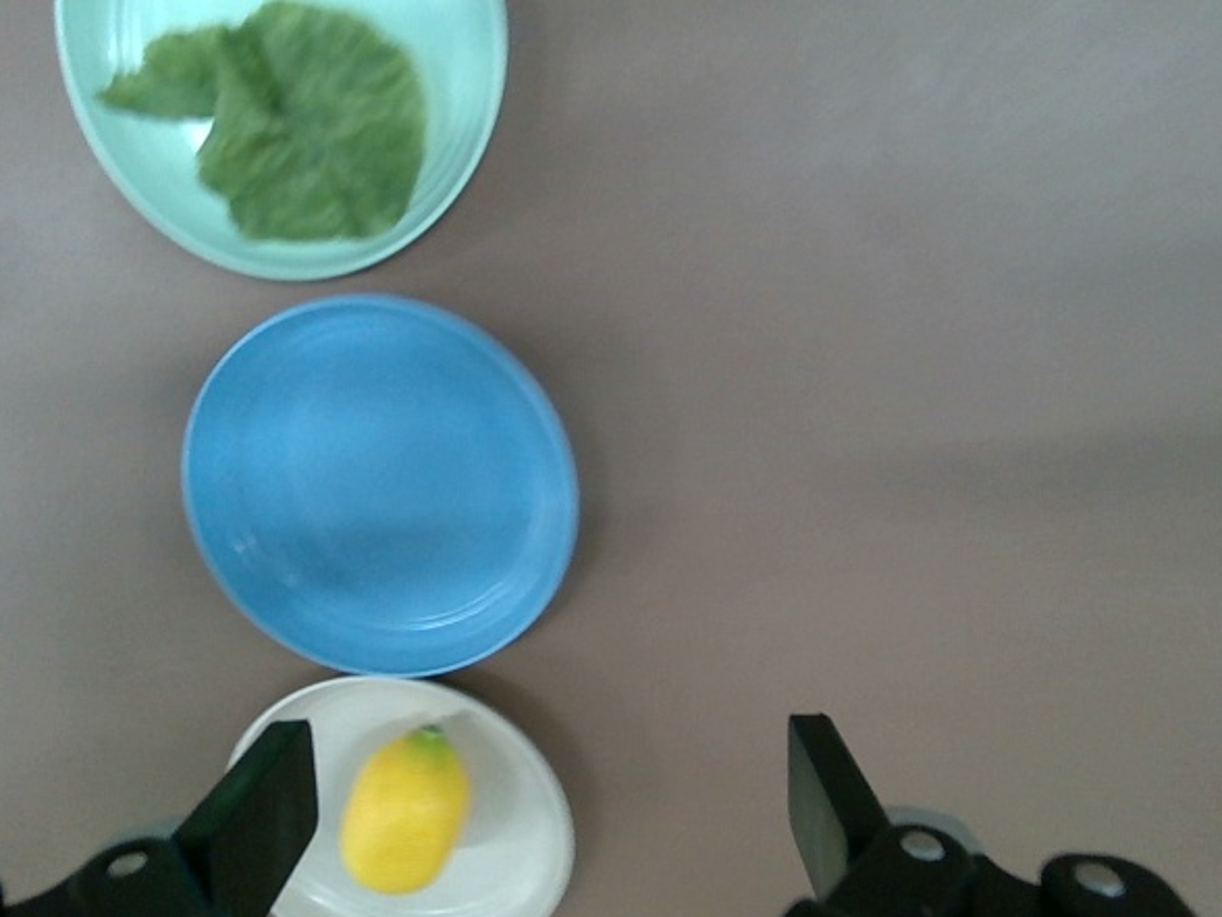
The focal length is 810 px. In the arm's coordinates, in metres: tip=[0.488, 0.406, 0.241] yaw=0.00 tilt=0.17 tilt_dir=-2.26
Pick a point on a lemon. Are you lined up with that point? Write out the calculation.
Lemon: pixel (406, 814)
Going straight down, the gripper lands at: (635, 434)
Offset right in the image ≈ -0.109 m
Offset up in the image ≈ -0.178 m
Image right, in the arm's axes = (cos(yaw), sin(yaw)) = (cos(0.00), sin(0.00)) = (1.000, 0.000)
Image up, in the arm's axes = (-sin(yaw), cos(yaw)) = (0.000, 1.000)
Move = offset right × image right + offset up × image up = -0.109 × (1.000, 0.000) + (-0.178) × (0.000, 1.000) = (-0.109, -0.178) m
Goal = tip + move = (0.488, 0.406) + (-0.109, -0.178) = (0.379, 0.228) m
Distance to move = √((-0.109)² + (-0.178)²) = 0.209 m
Lined up (within 0.02 m)? 0.209 ≥ 0.02, so no
